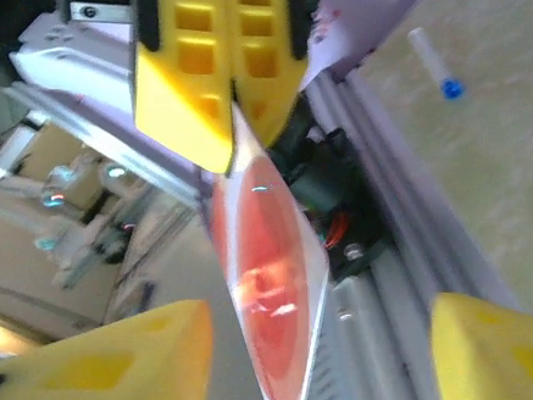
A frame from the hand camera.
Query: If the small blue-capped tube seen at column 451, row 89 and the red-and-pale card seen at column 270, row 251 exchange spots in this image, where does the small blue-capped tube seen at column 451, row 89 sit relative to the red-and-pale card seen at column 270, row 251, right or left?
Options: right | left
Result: left
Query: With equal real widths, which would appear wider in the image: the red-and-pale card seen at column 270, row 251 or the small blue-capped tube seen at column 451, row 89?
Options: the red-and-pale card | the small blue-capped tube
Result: the red-and-pale card
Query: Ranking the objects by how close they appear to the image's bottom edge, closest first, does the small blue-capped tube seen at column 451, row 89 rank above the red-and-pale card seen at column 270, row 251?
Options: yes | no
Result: no
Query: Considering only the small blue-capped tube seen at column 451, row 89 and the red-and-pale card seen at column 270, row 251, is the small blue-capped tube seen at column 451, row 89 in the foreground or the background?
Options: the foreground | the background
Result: the background
